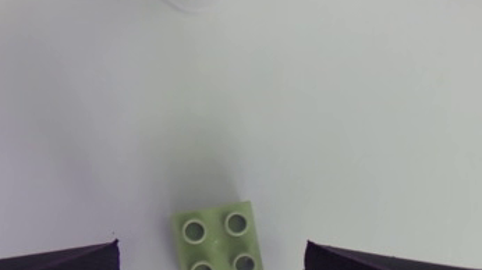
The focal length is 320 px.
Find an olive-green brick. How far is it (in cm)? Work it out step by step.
Position in the image: (218, 248)
Edges: (178, 253), (257, 238)
Size in pixels = √((257 − 178)² + (253 − 238)²) = 80 px
Actual size ≈ 3.1 cm
Distance from the camera = focal length × actual size / size in pixels = 320 × 3.1 / 80 = 12.4 cm
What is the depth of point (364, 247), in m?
0.143
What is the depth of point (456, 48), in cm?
17.5
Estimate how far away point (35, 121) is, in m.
0.138
